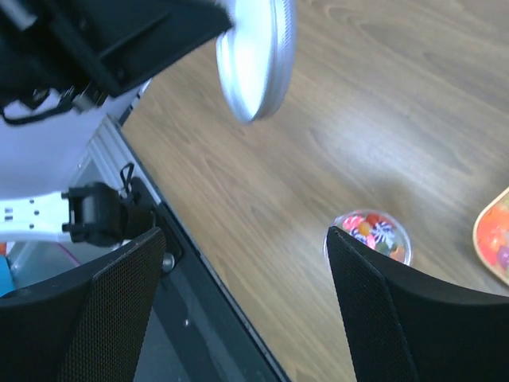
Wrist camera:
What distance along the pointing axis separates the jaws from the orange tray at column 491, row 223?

3.3 in

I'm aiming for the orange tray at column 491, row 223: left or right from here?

right

